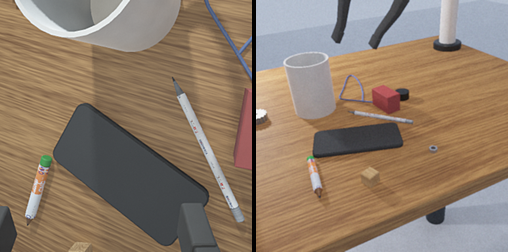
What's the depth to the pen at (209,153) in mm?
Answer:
249 millimetres
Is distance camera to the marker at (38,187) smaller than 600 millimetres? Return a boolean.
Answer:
true
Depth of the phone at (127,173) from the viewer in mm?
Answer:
279 millimetres
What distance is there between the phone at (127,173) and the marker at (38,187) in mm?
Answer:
109 millimetres
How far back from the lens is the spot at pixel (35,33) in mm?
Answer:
295 millimetres
